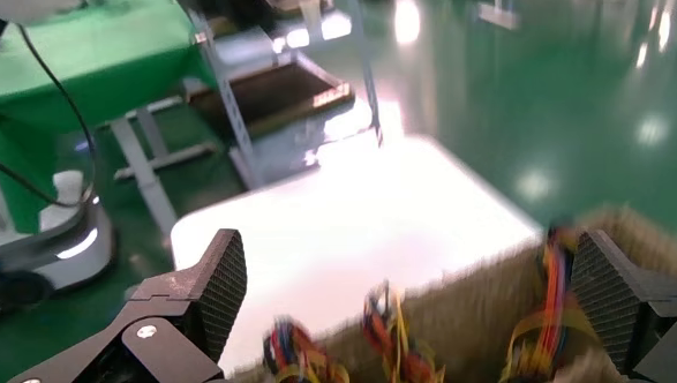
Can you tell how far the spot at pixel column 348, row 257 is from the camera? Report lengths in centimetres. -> roughly 84.1 centimetres
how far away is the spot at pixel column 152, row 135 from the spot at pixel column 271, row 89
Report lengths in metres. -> roughly 0.931 metres
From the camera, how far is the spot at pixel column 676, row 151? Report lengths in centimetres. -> roughly 179.6 centimetres
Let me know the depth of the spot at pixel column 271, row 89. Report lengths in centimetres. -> roughly 207.9 centimetres
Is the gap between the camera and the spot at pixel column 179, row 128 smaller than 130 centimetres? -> no
